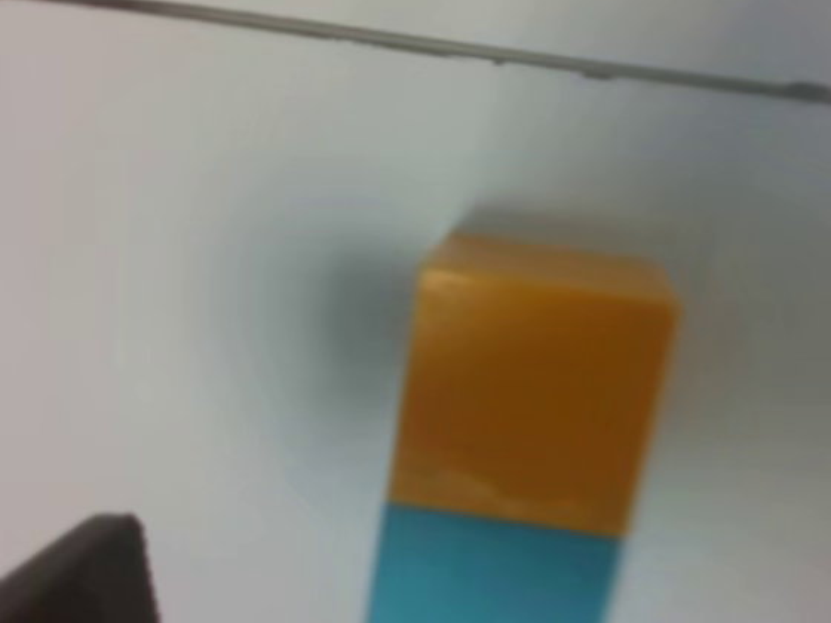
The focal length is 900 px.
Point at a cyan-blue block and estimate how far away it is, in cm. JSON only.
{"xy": [477, 594], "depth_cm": 15.2}
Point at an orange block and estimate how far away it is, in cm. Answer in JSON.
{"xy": [509, 445], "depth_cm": 14.6}
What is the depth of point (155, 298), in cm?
18.7
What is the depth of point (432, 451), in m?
0.148
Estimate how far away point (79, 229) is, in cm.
18.6
